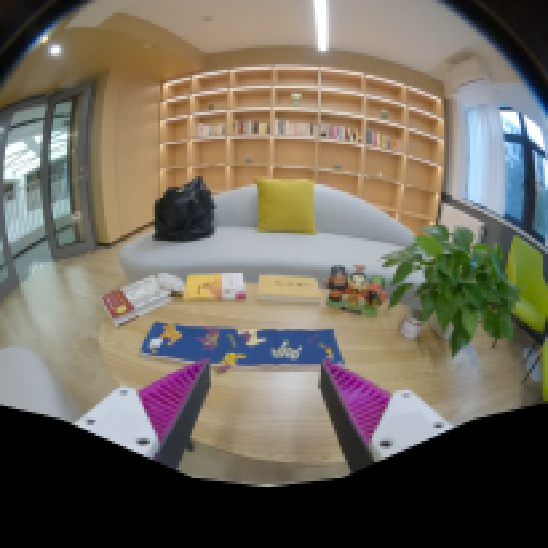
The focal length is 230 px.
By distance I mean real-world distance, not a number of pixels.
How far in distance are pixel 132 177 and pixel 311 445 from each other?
3033mm

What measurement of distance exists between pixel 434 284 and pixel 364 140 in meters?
2.542

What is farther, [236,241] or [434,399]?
[236,241]

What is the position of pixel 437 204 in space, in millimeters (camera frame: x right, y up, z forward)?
(2204, 933, 2469)

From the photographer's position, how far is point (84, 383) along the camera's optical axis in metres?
0.752

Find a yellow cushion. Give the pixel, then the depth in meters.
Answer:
(287, 207), 1.526 meters

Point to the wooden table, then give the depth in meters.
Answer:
(263, 418), 0.380 meters

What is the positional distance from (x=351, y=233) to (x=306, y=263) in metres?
0.653

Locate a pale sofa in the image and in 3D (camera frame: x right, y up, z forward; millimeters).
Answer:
(257,239), at (-96, 210, 1401)

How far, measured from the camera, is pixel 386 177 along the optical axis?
261.4 centimetres

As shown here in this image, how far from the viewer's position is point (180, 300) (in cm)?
70.4

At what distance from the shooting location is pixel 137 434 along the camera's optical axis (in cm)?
5.9

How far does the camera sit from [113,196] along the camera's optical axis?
2.063 m

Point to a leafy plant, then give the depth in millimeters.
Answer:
(458,279), 449 millimeters

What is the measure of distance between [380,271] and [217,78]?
10.101 ft

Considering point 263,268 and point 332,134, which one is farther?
point 332,134

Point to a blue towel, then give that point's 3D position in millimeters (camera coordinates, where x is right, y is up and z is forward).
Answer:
[260, 348], at (-31, -179, 542)

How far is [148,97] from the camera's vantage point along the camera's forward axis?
198.3 cm

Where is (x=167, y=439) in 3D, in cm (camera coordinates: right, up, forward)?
(-4.1, -6.4, 6.5)

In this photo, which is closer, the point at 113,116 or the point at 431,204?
the point at 113,116

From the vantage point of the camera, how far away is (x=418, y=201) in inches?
108.48

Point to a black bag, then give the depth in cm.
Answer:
(185,212), 122.5 cm

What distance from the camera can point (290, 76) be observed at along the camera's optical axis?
6.884 feet
